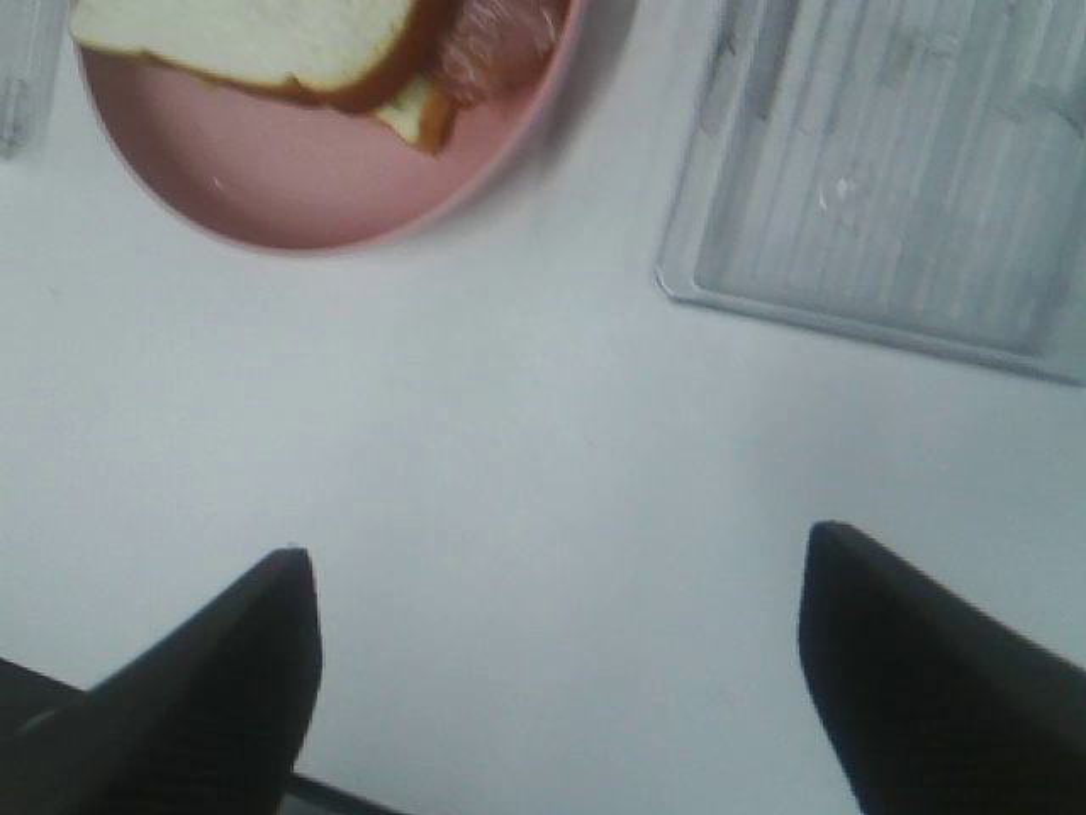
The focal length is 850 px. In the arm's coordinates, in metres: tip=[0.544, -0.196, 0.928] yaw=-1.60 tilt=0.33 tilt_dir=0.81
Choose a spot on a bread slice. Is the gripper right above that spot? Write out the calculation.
Bread slice: pixel (419, 111)
Spot straight below the gripper: (664, 390)
Error right in the image ≈ -0.088 m
Error up in the image ≈ 0.098 m
Image right, in the arm's axes = (cos(yaw), sin(yaw)) = (cos(-1.60), sin(-1.60)) = (-0.029, -1.000)
Image up, in the arm's axes = (-sin(yaw), cos(yaw)) = (1.000, -0.029)
Move = error right * image right + error up * image up = -0.088 * (-0.029, -1.000) + 0.098 * (1.000, -0.029) = (0.101, 0.085) m
New position = tip + move = (0.544, -0.196) + (0.101, 0.085) = (0.645, -0.111) m
Distance to move = sqrt(0.101^2 + 0.085^2) = 0.132 m
Lined up (within 0.02 m)? 0.132 >= 0.02, so no
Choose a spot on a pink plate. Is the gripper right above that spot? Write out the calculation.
Pink plate: pixel (268, 174)
Spot straight below the gripper: (664, 390)
Error right in the image ≈ -0.160 m
Error up in the image ≈ 0.079 m
Image right, in the arm's axes = (cos(yaw), sin(yaw)) = (cos(-1.60), sin(-1.60)) = (-0.029, -1.000)
Image up, in the arm's axes = (-sin(yaw), cos(yaw)) = (1.000, -0.029)
Move = error right * image right + error up * image up = -0.160 * (-0.029, -1.000) + 0.079 * (1.000, -0.029) = (0.084, 0.158) m
New position = tip + move = (0.544, -0.196) + (0.084, 0.158) = (0.628, -0.038) m
Distance to move = sqrt(0.084^2 + 0.158^2) = 0.179 m
Lined up (within 0.02 m)? 0.179 >= 0.02, so no
